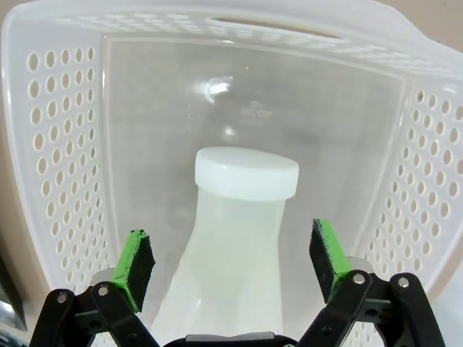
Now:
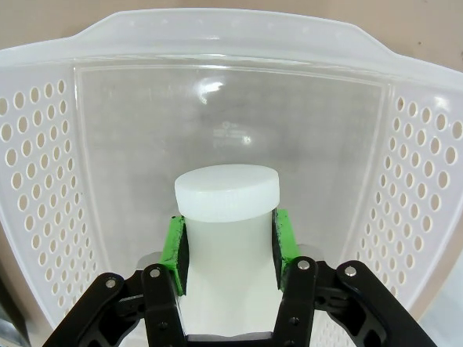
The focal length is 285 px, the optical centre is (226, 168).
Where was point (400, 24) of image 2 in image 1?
[422, 23]
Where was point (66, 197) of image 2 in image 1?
[85, 168]
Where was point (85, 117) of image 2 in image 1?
[110, 88]
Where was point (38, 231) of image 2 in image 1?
[54, 199]
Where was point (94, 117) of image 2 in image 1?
[120, 88]
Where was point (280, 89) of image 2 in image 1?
[308, 74]
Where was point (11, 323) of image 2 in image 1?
[8, 304]
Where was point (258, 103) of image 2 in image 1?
[286, 85]
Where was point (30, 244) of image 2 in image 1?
[45, 213]
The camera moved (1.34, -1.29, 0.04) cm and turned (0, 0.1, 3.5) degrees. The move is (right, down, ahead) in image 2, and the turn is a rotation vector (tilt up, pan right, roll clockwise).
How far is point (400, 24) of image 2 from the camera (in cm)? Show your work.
Match in image 1: (422, 23)
Lens distortion: too large to triangulate
Depth ≈ 13.3 cm
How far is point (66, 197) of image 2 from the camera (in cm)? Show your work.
Match in image 1: (85, 168)
Lens distortion: too large to triangulate
Depth ≈ 15.8 cm
